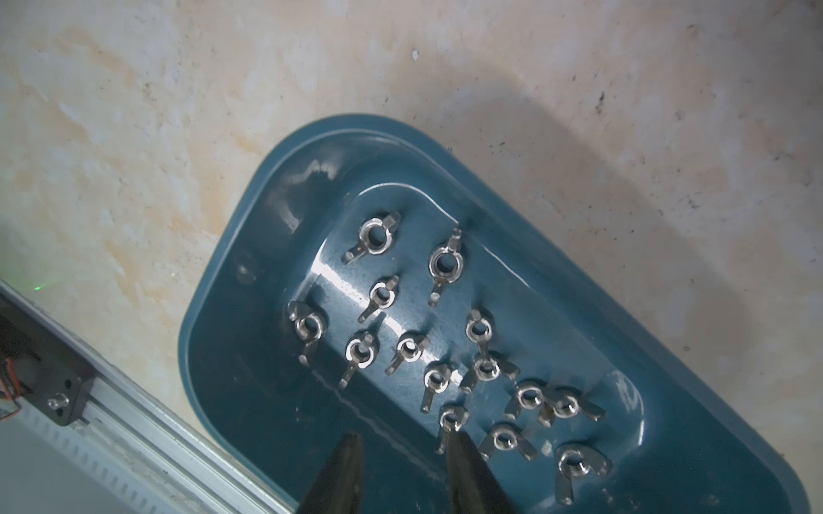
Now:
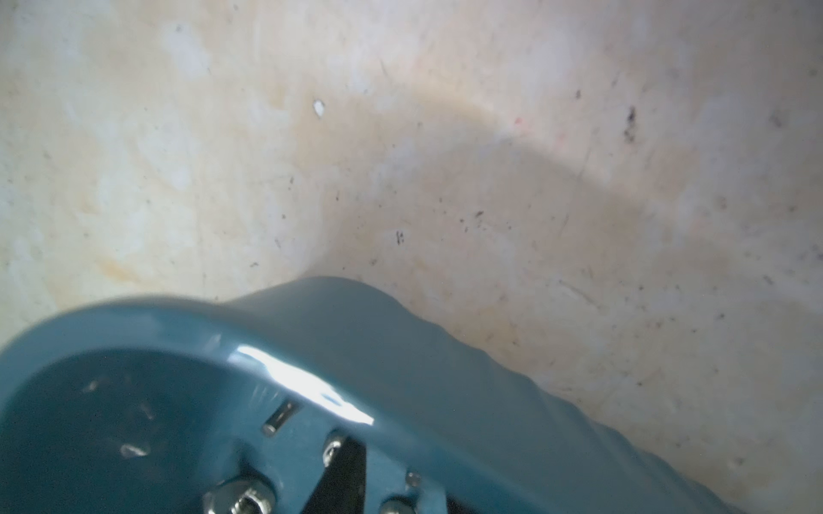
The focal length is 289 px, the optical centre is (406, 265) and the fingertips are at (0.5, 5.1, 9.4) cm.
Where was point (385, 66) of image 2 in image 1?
[462, 36]
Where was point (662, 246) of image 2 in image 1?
[606, 182]
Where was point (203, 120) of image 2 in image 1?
[334, 47]
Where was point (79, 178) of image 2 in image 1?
[233, 71]
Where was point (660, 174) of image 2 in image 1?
[612, 136]
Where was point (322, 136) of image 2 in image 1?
[413, 73]
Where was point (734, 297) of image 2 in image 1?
[640, 220]
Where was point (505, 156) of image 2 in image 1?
[525, 108]
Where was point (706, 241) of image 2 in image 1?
[630, 182]
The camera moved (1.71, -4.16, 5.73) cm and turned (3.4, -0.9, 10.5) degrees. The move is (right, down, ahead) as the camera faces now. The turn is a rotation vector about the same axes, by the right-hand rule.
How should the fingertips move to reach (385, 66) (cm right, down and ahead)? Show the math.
In image 1: (462, 36)
Lens distortion: small, but non-square pixels can throw off triangulation
Estimated depth ≈ 8.5 cm
Right of the camera ≈ -0.6 cm
Down from the camera ≈ -5.5 cm
From the fingertips = (right, down, depth) - fingertips = (-0.6, -5.5, 8.5) - (0.5, 5.1, 9.4) = (-1.1, -10.6, -0.9) cm
Between the fingers? no
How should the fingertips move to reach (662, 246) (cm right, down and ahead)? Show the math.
In image 1: (606, 182)
Lens distortion: small, but non-square pixels can throw off triangulation
Estimated depth ≈ 8.3 cm
Right of the camera = (x - centre x) · depth / focal length = (662 - 406) · 8.3 / 289 = 7.4 cm
Down from the camera = (y - centre y) · depth / focal length = (246 - 265) · 8.3 / 289 = -0.5 cm
From the fingertips = (right, down, depth) - fingertips = (7.4, -0.5, 8.3) - (0.5, 5.1, 9.4) = (6.9, -5.6, -1.1) cm
Between the fingers? no
